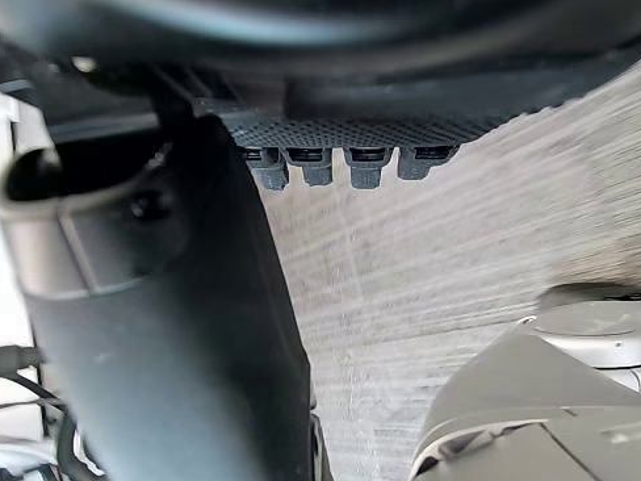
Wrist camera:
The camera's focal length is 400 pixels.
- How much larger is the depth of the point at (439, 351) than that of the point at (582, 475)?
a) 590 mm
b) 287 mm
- a) 590 mm
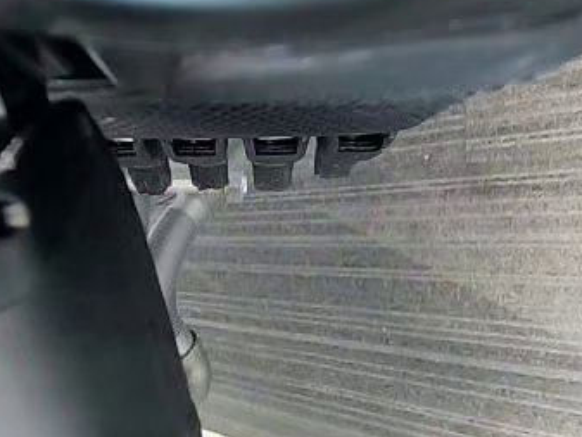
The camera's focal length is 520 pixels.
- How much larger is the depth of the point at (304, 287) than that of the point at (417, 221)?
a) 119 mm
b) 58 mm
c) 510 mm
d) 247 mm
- a) 119 mm
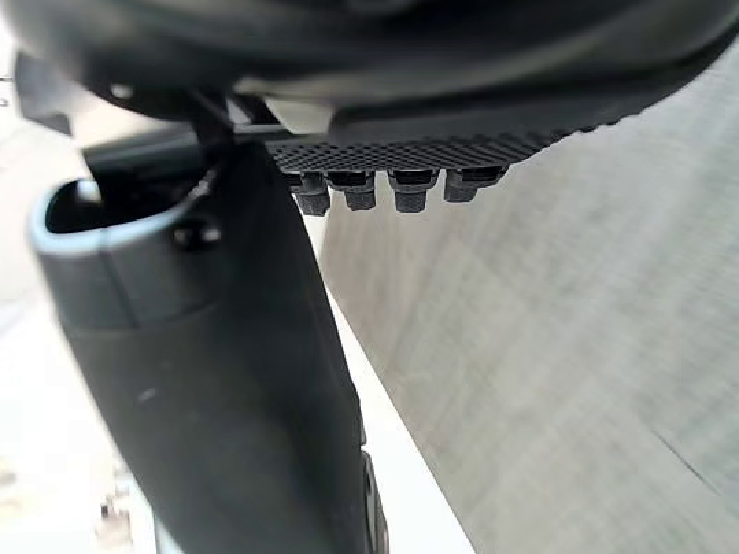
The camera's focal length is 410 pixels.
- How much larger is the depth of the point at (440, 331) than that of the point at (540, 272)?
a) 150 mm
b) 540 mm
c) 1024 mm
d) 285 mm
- d) 285 mm
